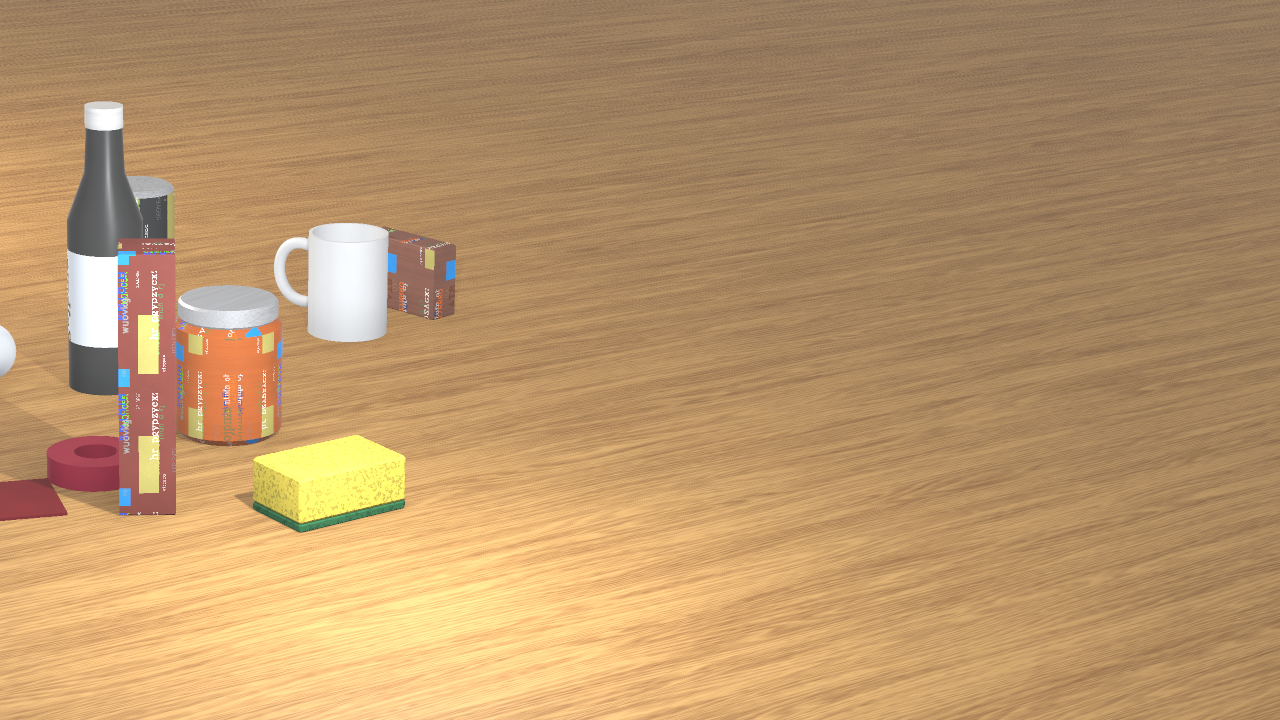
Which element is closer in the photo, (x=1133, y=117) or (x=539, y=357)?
(x=539, y=357)

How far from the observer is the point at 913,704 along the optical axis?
180.5cm

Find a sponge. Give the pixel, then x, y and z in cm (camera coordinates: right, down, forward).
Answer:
[328,483], at (-22.1, 8.7, 205.0)

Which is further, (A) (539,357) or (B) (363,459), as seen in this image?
(A) (539,357)

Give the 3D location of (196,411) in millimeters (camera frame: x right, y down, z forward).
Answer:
(-338, 39, 2208)

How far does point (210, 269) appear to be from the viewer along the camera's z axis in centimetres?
269.7

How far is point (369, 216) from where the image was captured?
114.67 inches

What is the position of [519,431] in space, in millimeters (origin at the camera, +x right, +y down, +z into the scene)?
(-95, 56, 2283)

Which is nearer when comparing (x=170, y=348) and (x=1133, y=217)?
(x=170, y=348)

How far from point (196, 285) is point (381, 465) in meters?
0.622

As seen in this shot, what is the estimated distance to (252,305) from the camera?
2203 mm

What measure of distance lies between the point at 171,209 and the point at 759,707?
0.918m

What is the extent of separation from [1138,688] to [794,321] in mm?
829

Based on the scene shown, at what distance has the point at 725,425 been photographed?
232.1cm

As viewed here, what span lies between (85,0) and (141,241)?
2.026 metres

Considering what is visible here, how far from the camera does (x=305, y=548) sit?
2.017 metres

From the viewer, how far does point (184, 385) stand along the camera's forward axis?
87.01 inches

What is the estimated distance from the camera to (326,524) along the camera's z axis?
2.058 metres
